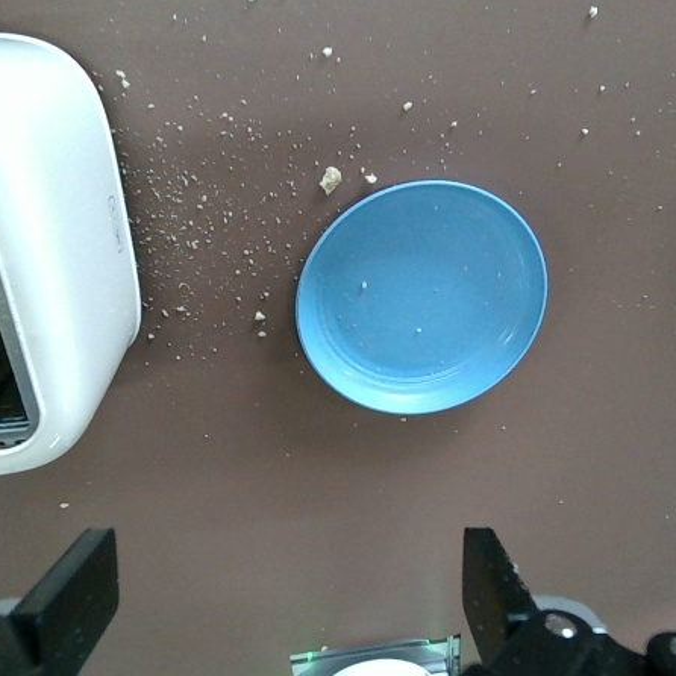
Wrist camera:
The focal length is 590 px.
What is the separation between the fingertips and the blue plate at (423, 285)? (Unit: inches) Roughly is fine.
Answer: 13 inches
